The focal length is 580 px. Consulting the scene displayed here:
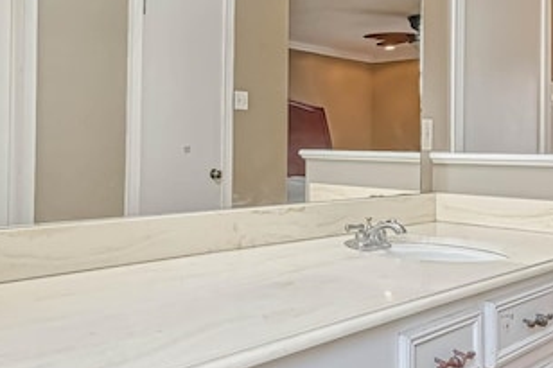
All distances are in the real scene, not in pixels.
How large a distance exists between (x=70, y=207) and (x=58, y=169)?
0.26ft

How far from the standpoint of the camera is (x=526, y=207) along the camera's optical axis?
1795mm

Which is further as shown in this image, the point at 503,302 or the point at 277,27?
the point at 277,27

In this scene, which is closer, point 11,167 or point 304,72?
point 11,167

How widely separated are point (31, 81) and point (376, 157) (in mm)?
1094

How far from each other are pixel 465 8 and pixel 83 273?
1.69 meters

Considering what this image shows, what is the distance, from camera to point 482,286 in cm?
111

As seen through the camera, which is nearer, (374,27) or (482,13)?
(374,27)

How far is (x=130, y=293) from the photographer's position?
1.04 m

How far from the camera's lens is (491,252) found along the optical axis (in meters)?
1.47

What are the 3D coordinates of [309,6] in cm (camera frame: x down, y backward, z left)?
(-50, -161, -10)

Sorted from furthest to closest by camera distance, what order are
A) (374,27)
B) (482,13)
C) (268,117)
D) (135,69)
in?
(482,13)
(374,27)
(268,117)
(135,69)

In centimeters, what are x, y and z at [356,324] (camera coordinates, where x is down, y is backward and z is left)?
(22, -90, -13)

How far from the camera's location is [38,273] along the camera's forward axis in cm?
113

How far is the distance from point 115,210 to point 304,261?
42cm

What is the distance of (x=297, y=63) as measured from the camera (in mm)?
1590

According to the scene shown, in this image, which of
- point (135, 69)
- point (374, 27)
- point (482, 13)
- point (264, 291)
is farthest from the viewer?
point (482, 13)

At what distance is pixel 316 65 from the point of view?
64.8 inches

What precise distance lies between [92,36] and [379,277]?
75 cm

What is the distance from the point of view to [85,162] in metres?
1.20

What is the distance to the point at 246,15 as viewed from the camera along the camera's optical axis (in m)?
1.47

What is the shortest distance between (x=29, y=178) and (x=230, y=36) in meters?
0.58

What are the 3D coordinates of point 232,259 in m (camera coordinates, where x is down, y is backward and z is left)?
(0.17, -1.33, 0.09)
